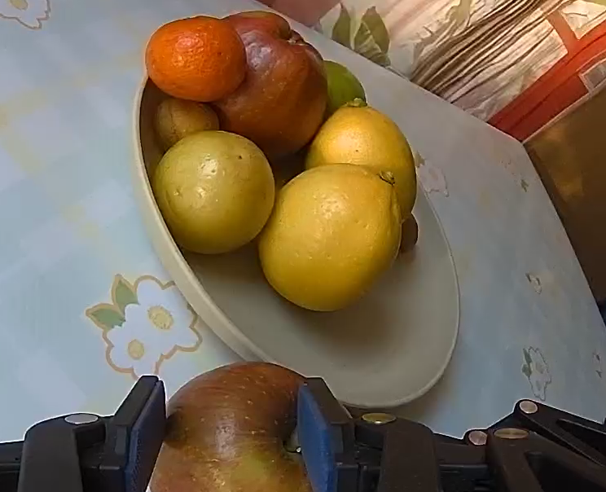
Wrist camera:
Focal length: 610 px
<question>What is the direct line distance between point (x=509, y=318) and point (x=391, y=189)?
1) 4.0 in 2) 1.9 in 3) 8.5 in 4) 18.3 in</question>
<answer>3</answer>
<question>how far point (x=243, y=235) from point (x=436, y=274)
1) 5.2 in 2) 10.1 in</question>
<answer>1</answer>
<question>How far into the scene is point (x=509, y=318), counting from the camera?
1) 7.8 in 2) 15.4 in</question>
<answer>2</answer>
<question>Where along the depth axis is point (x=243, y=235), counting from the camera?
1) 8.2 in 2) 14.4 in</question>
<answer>1</answer>
